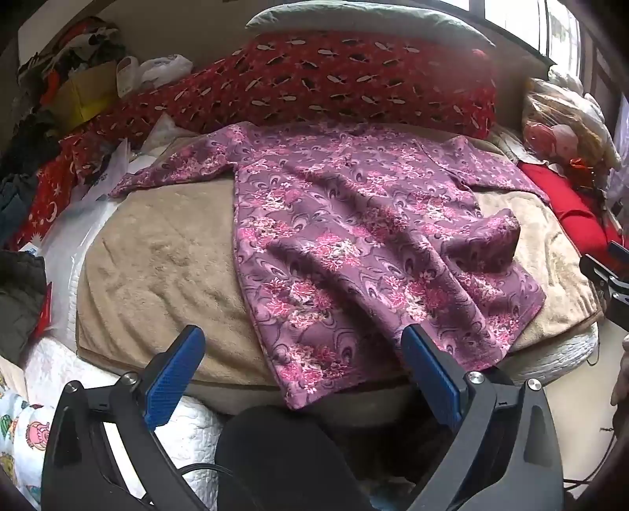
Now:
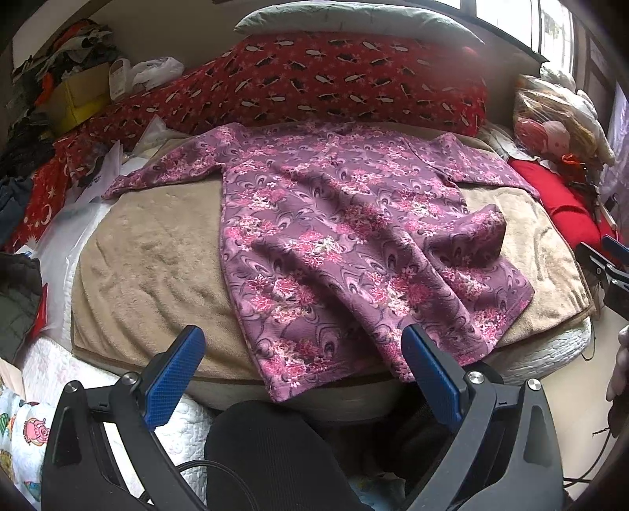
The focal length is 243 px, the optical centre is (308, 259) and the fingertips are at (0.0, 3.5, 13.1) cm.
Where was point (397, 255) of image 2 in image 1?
[414, 259]
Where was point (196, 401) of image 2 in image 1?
[206, 406]
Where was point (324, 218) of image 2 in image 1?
[340, 220]
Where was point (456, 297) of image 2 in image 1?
[473, 302]
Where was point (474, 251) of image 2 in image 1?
[489, 256]
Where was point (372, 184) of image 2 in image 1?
[387, 186]
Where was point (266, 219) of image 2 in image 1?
[281, 220]
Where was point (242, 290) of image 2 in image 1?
[257, 294]
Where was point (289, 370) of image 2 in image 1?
[305, 376]
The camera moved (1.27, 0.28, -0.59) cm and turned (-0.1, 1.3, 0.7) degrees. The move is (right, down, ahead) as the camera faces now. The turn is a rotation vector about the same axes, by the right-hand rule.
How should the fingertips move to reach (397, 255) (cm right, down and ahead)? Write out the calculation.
In image 1: (414, 259)
Lens distortion: too large to triangulate
Depth by eye: about 26.0 cm
Right of the camera: about 10.0 cm
Down from the camera: about -0.5 cm
Offset = (right, down, depth) - fingertips = (10.0, -0.5, 26.0) - (0.0, 3.5, 13.1) = (10.0, -4.0, 12.9) cm
Is that point where the fingertips would close? no
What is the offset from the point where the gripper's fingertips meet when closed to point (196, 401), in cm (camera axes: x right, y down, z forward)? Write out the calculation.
In image 1: (206, 406)
Lens distortion: too large to triangulate
Depth by eye: about 24.2 cm
Right of the camera: about -14.1 cm
Down from the camera: about 17.8 cm
Offset = (right, down, depth) - fingertips = (-14.1, 17.8, 24.2) - (0.0, 3.5, 13.1) = (-14.1, 14.3, 11.1) cm
Is that point where the fingertips would close? no
